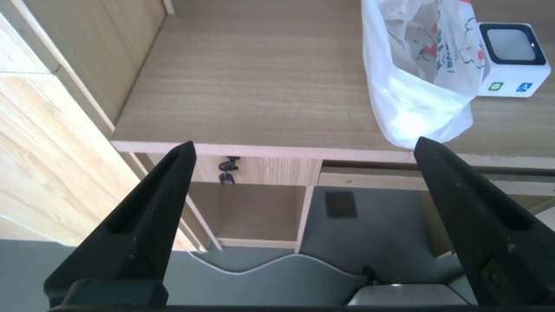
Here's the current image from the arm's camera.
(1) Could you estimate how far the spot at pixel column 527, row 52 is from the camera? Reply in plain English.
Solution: The depth is 0.418 m.
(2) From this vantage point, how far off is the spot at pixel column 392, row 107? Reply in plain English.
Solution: Close to 0.343 m.
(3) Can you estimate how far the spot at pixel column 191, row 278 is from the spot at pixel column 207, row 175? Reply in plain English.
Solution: Best guess: 0.587 m.
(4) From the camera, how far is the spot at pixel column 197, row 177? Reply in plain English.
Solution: About 0.492 m.
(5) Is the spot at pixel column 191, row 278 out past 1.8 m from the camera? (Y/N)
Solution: N
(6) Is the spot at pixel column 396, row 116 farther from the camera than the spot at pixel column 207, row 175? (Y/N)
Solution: N
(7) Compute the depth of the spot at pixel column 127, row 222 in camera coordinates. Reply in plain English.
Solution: Maybe 0.085 m.
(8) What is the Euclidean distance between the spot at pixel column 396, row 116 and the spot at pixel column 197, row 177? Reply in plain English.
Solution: Around 0.328 m, point to point.
